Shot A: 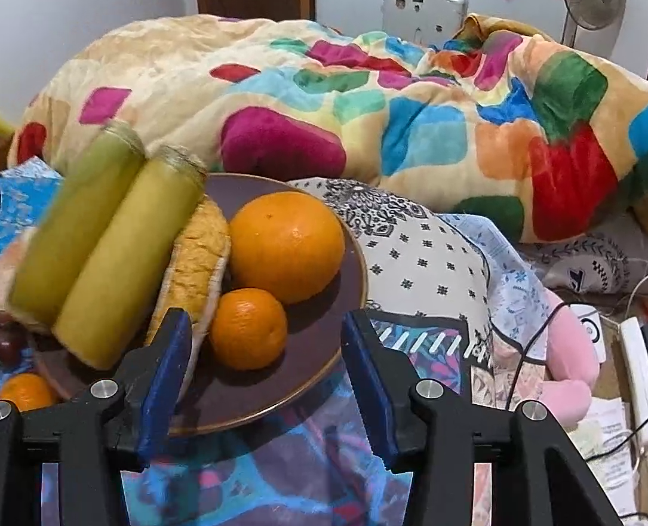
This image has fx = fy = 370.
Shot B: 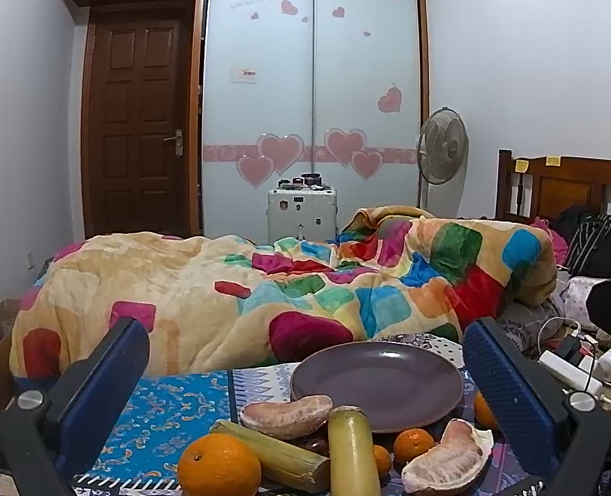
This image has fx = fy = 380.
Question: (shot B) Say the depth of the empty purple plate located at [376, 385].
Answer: Roughly 16.8 in.

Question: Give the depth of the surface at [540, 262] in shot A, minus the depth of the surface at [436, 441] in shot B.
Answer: 5.4 in.

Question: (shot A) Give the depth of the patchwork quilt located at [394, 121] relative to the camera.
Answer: Roughly 18.3 in.

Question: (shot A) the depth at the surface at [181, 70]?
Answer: Roughly 20.8 in.

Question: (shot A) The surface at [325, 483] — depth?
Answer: Roughly 5.4 in.

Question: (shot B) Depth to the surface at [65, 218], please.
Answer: Roughly 93.9 in.

